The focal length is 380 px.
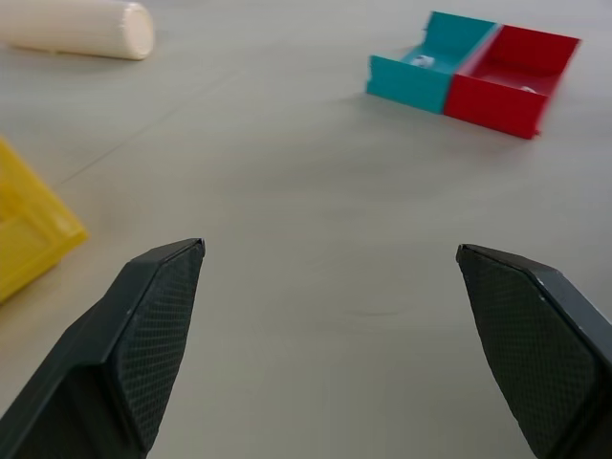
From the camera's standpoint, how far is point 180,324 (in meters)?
0.082

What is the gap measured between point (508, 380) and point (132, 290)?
0.075 metres

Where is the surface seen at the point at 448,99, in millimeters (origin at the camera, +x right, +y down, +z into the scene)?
(131, -120, 342)

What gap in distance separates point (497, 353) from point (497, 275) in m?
0.017

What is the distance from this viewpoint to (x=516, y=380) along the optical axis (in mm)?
73

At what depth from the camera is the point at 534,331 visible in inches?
2.71

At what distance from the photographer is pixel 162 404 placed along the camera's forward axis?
7.2 cm

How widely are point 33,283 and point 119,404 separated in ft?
0.787

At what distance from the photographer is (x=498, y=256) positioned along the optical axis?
8.5cm

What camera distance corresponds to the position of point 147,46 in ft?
1.544

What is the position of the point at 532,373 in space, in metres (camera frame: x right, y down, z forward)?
(0.042, 0.026, 0.069)

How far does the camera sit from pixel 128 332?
0.200 feet

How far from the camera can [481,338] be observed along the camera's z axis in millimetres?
90

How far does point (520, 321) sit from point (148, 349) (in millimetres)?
70

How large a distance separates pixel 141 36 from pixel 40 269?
352 mm

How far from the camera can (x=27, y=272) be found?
0.724ft

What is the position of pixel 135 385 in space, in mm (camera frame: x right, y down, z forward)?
(-28, 26, 62)
